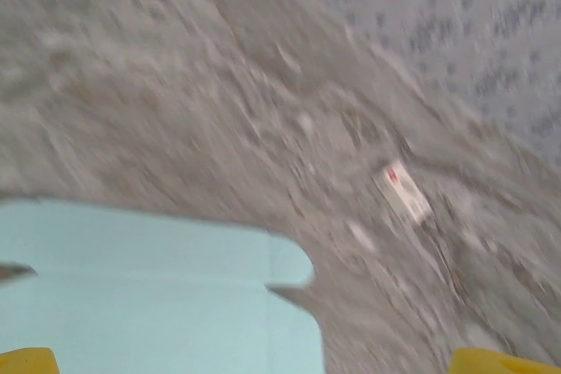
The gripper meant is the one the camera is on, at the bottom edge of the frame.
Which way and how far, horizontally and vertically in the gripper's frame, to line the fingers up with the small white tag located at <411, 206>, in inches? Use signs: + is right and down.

(6, 3)

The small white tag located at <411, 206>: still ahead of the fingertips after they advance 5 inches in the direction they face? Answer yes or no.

yes

